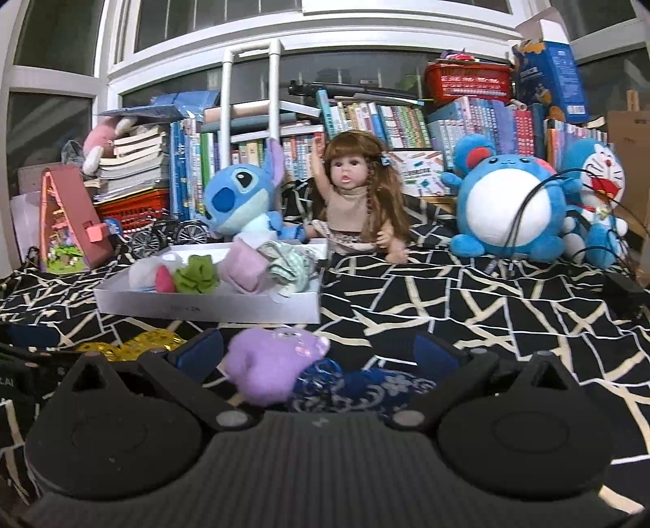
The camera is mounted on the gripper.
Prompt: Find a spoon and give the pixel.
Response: no spoon in view

Prompt: is the purple plush closer than 8 cm to the camera
Response: nope

